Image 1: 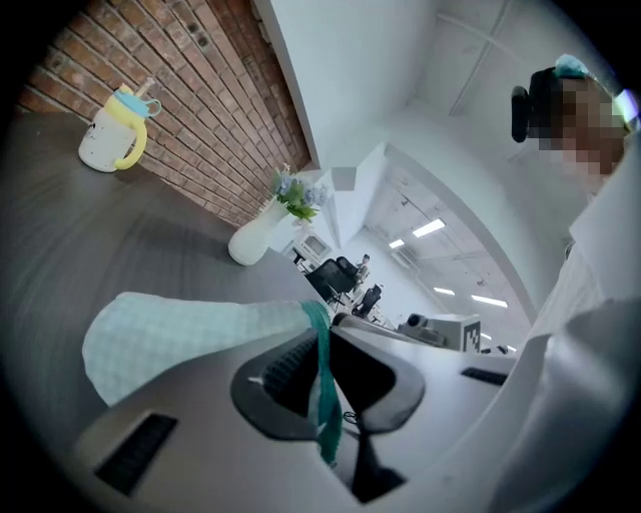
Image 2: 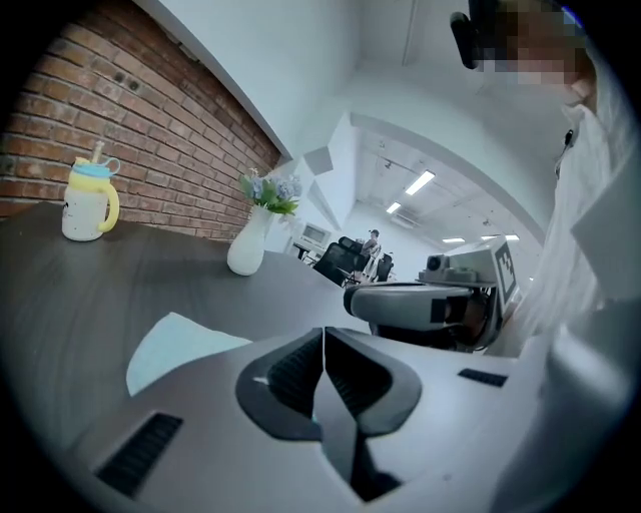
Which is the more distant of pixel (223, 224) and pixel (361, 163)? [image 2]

pixel (361, 163)

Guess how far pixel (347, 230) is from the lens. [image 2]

5167 mm

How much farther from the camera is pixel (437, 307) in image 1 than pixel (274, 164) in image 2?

3558 mm

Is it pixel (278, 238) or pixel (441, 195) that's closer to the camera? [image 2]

pixel (278, 238)

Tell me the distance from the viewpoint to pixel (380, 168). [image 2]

3359 mm

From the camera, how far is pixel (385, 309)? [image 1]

4859 mm

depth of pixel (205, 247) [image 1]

317 mm

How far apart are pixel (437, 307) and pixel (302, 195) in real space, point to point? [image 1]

6513 mm

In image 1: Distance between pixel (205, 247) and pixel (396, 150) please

1711 mm

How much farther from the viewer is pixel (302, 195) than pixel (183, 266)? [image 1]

129 mm

